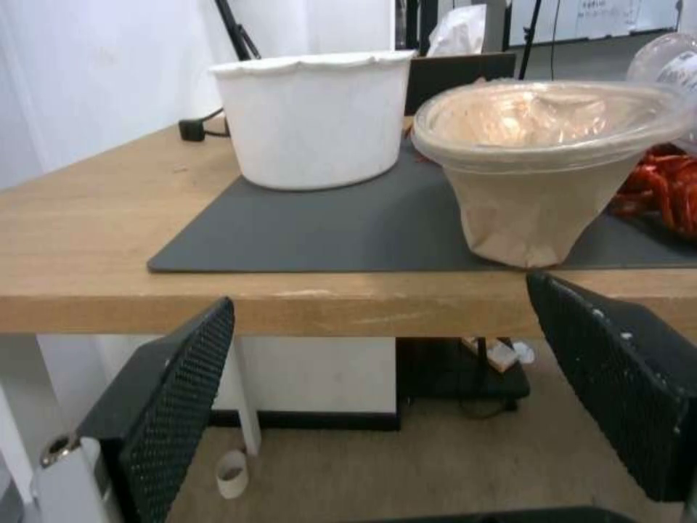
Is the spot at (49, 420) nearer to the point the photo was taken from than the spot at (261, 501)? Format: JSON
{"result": true}
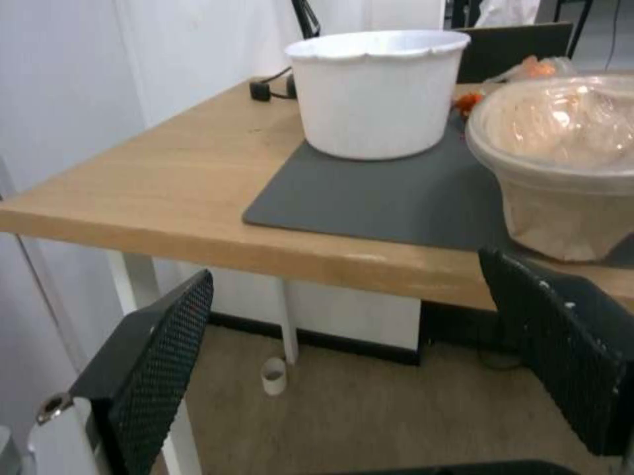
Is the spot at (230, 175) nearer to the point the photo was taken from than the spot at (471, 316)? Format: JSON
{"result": true}
